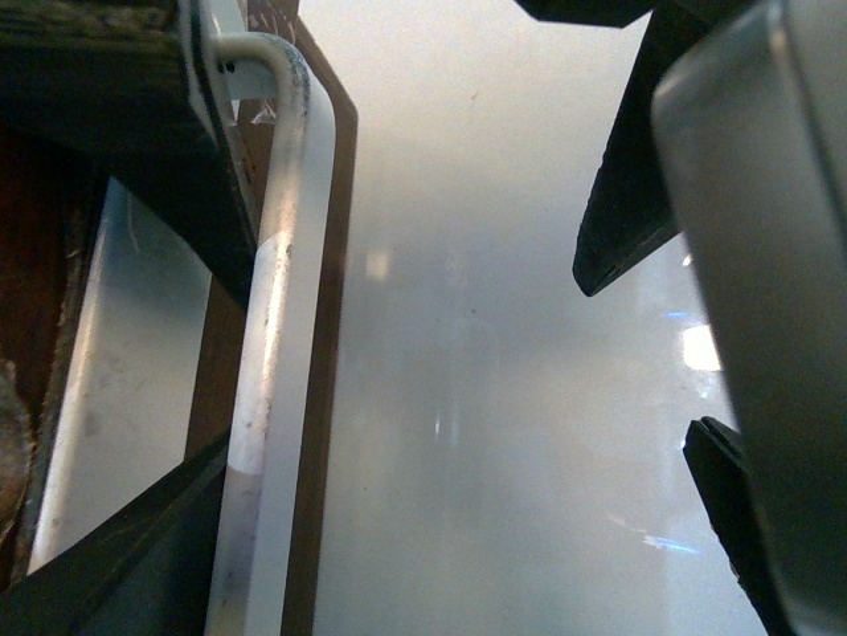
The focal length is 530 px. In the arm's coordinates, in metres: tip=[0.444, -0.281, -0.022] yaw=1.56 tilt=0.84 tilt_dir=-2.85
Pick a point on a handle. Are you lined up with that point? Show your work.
Handle: pixel (266, 345)
Going straight down, the gripper lands at: (537, 457)
Offset right in the picture ≈ -0.026 m
Offset up in the picture ≈ 0.012 m
Picture right, in the arm's axes = (cos(yaw), sin(yaw)) = (cos(1.56), sin(1.56)) = (0.011, 1.000)
Picture up, in the arm's axes = (-sin(yaw), cos(yaw)) = (-1.000, 0.011)
Move = offset right * picture right + offset up * picture up = -0.026 * (0.011, 1.000) + 0.012 * (-1.000, 0.011) = (-0.012, -0.026) m
Target = tip + move = (0.444, -0.281) + (-0.012, -0.026) = (0.432, -0.307) m
Length of the move = sqrt((-0.012)^2 + (-0.026)^2) = 0.029 m
Lined up (within 0.02 m)? 0.029 >= 0.02, so no
